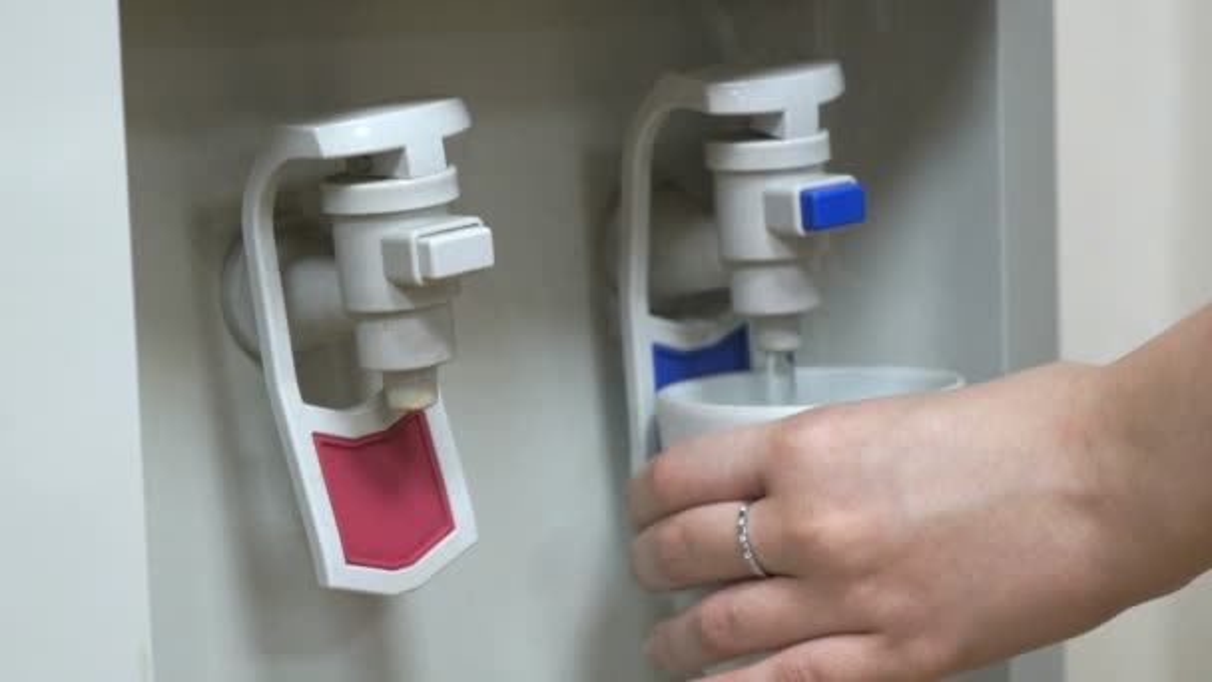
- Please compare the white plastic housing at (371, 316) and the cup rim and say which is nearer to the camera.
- The white plastic housing
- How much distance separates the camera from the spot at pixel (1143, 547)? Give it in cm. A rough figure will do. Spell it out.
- Fifty-nine centimetres
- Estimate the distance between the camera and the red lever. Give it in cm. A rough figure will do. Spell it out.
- Sixty-two centimetres
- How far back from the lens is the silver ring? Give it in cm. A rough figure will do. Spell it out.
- Sixty-three centimetres
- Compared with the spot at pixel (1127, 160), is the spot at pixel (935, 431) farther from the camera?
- No
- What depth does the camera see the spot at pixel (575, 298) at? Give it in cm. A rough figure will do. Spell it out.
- Seventy centimetres
